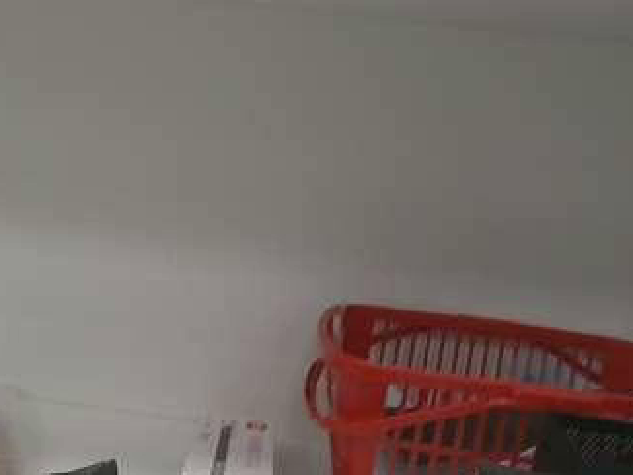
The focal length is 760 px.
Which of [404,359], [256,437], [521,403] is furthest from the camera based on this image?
[404,359]

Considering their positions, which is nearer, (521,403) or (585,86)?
(521,403)

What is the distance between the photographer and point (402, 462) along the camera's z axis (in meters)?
0.426

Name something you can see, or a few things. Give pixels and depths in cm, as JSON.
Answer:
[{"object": "red basket", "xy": [505, 415], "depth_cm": 41.1}]

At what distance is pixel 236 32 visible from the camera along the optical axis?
1.878 feet

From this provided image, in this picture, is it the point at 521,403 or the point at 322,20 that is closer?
the point at 521,403

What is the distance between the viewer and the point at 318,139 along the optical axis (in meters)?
0.579

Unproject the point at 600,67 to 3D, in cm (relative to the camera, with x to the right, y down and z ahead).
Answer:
(20.2, -12.1, 57.0)

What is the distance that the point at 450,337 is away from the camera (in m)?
0.584

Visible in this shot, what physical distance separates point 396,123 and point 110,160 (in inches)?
8.61

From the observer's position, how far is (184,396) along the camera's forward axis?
1.974 ft

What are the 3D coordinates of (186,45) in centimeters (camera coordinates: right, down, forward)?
(-9.7, -14.2, 57.4)

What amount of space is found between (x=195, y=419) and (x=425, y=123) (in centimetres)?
29.2

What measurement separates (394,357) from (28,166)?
32.0 cm

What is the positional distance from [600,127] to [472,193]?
0.334 feet

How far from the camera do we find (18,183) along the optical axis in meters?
0.588

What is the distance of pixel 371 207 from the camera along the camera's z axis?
1.915 ft

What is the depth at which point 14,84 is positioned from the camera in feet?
1.903
